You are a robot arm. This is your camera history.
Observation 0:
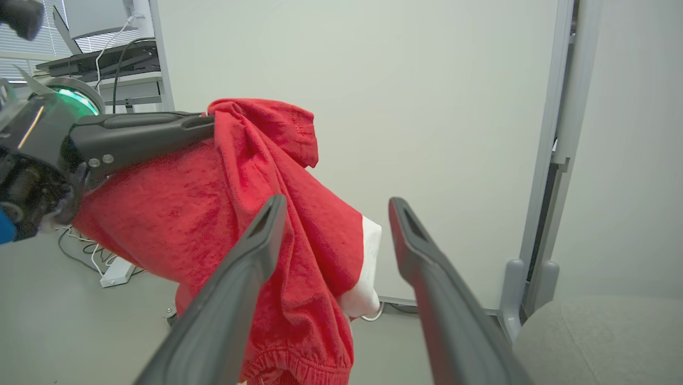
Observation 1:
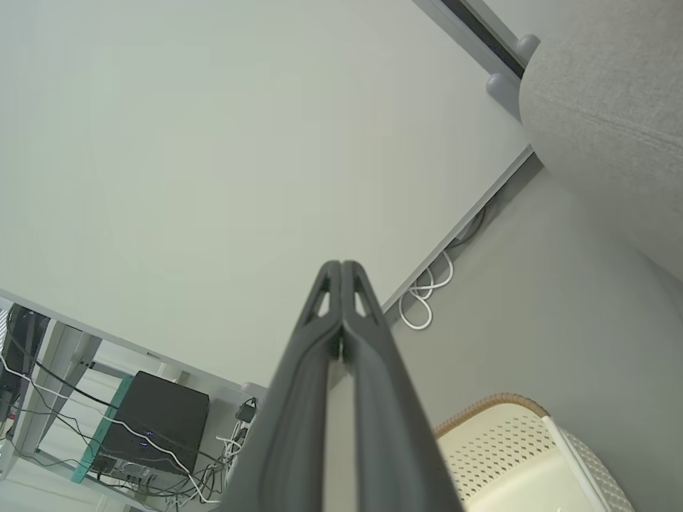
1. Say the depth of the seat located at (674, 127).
Approximately 19.8 cm
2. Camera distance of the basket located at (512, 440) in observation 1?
Approximately 45.9 cm
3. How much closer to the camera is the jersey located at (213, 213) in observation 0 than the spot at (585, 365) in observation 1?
34.6 cm
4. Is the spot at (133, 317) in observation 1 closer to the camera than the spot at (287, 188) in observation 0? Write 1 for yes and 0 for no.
0
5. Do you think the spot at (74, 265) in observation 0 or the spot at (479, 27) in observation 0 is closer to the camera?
The spot at (479, 27) in observation 0
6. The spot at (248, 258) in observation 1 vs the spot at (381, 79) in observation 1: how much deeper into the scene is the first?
Approximately 16.4 cm
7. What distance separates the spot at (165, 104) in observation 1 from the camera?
Approximately 61.2 cm
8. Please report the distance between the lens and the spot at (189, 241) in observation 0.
Approximately 14.7 cm
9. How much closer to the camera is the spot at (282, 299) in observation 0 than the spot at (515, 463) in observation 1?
33.1 cm
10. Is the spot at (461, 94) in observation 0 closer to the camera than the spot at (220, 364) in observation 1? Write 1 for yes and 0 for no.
1
